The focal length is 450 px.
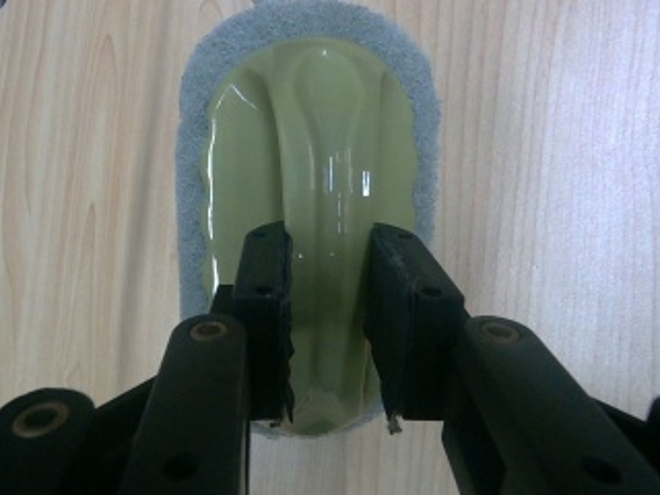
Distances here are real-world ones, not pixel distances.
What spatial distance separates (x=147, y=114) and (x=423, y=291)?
0.211 meters

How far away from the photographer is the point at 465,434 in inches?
2.86

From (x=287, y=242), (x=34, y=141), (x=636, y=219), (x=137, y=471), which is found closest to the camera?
(x=137, y=471)

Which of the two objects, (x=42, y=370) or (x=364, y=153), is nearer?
(x=364, y=153)

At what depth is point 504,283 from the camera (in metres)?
0.197

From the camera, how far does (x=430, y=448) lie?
20.2 cm

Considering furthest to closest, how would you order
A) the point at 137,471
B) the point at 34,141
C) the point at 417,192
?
the point at 34,141 > the point at 417,192 > the point at 137,471

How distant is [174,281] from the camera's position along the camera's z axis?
0.230 metres

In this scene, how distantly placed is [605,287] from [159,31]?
0.813 ft

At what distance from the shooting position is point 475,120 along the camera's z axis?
0.201 metres

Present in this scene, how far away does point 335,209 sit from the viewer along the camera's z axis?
0.100 m

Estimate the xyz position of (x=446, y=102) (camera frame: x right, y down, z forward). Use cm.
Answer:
(5.1, -6.4, 20.4)

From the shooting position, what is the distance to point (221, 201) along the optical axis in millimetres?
112

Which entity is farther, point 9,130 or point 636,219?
point 9,130

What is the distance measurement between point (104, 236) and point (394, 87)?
19.4 centimetres

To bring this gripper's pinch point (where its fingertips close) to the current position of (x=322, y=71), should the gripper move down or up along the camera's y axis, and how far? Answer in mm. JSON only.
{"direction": "up", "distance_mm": 47}

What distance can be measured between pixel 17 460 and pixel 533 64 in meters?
0.217

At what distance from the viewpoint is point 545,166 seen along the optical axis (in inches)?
7.66

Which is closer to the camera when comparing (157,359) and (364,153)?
(364,153)

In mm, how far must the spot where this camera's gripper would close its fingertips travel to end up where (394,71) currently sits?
57

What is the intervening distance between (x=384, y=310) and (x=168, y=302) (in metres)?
0.171

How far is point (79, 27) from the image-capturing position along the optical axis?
0.249 meters

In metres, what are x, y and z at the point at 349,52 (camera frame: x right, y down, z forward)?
(0.004, -0.045, 0.103)

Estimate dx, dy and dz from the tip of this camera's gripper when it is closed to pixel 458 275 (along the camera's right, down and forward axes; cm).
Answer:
(5.7, 0.5, 8.7)

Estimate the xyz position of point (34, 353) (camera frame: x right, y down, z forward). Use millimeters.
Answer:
(-177, 64, 250)

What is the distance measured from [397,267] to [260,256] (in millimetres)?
26

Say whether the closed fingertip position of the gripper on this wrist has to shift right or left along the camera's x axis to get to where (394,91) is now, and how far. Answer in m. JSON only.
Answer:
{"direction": "right", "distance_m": 0.017}
